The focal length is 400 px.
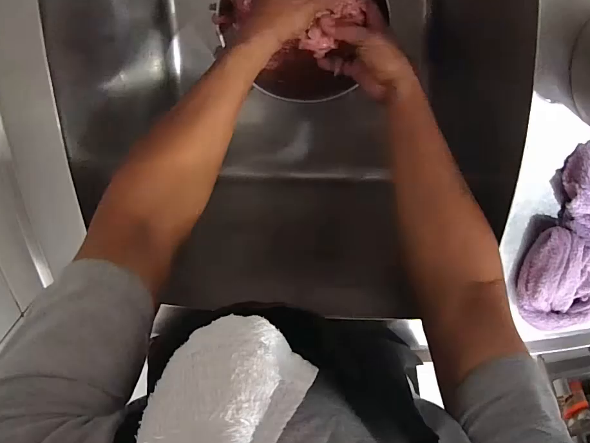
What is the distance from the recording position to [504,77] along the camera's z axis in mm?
412

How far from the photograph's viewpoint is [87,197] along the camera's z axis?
0.36 m

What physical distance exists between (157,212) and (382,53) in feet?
0.86

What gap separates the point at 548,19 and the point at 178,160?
332mm

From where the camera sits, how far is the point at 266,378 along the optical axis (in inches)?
7.32

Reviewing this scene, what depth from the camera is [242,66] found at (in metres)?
0.35

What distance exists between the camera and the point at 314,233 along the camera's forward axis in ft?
1.82

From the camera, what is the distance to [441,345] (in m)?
0.30

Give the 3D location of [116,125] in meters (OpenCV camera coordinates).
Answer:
(-0.194, -0.103, 0.393)

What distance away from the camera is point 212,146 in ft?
1.16

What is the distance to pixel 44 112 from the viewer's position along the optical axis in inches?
11.66

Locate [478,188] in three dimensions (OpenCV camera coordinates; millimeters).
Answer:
(245, -38, 485)

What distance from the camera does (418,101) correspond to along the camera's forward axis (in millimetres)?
362

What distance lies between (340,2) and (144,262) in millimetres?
341

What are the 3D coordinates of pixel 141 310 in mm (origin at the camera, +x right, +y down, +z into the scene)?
(-102, 63, 253)
